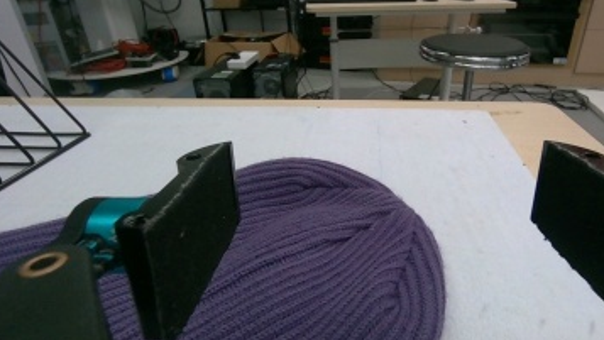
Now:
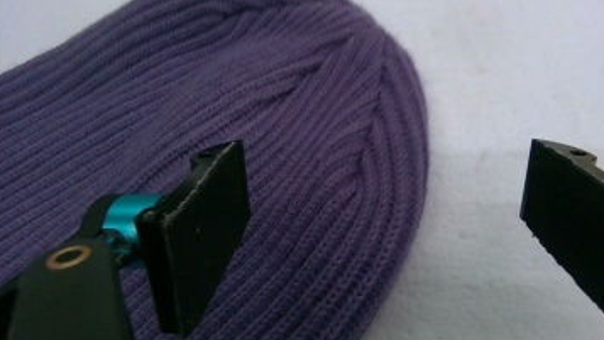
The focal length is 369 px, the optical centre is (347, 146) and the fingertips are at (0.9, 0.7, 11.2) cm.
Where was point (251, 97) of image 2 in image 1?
[321, 236]
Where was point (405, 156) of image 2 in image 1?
[429, 289]
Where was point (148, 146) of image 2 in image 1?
[241, 257]
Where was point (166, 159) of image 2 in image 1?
[257, 265]
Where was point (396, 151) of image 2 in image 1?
[423, 285]
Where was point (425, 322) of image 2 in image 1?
out of view
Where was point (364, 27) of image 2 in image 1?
[401, 207]
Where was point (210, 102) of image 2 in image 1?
[293, 234]
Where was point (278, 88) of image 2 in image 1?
[340, 235]
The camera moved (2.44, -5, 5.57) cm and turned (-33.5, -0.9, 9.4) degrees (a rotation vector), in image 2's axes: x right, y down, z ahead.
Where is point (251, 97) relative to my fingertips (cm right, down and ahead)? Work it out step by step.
Match in image 1: (321, 236)
Lens distortion: small
Without the rotation = (321, 236) rotated by (33.5, 0.9, -9.4) degrees = (323, 17)
Shift in y = 17 − 97 = -80 px
Pixels from centre = 17 − 146 = -129 px
Depth = (focal length × move down − pixels from centre × move ahead) ÷ shift = (369 × (-5) − (-129) × 5.57) ÷ (-80) = (-1845 − (-718.53)) ÷ (-80) = -1126.47 ÷ (-80) = 14.1 cm
Right of the camera = (x − centre x) × depth ÷ focal length = (251 − 347) × 14.1 ÷ 369 = -3.7 cm
Down from the camera = (y − centre y) × depth ÷ focal length = (97 − 146) × 14.1 ÷ 369 = -1.9 cm
Offset = (right, down, depth) − fingertips = (-3.7, -1.9, 14.1) − (0.9, 0.7, 11.2) = (-4.6, -2.6, 2.9) cm
Between the fingers? no
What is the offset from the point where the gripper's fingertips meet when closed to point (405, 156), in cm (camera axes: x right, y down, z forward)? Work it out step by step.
Match in image 1: (429, 289)
Lens distortion: small
Without the rotation = (429, 289) rotated by (33.5, 0.9, -9.4) degrees = (436, 51)
Shift in y = 51 − 156 = -105 px
Pixels from centre = 51 − 146 = -95 px
Depth = (focal length × move down − pixels from centre × move ahead) ÷ shift = (369 × (-5) − (-95) × 5.57) ÷ (-105) = (-1845 − (-529.15)) ÷ (-105) = -1315.85 ÷ (-105) = 12.5 cm
Right of the camera = (x − centre x) × depth ÷ focal length = (405 − 347) × 12.5 ÷ 369 = 2.0 cm
Down from the camera = (y − centre y) × depth ÷ focal length = (156 − 146) × 12.5 ÷ 369 = 0.3 cm
Offset = (right, down, depth) − fingertips = (2.0, 0.3, 12.5) − (0.9, 0.7, 11.2) = (1.1, -0.4, 1.3) cm
Between the fingers? maybe
